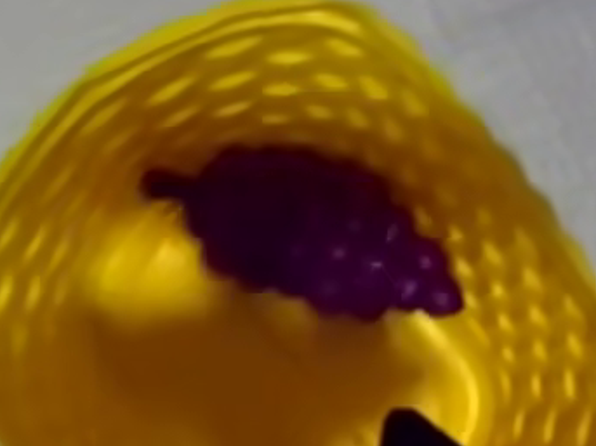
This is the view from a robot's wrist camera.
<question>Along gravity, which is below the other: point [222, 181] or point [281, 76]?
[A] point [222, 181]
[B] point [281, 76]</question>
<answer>[A]</answer>
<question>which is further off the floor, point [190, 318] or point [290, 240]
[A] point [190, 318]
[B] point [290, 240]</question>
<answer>[B]</answer>
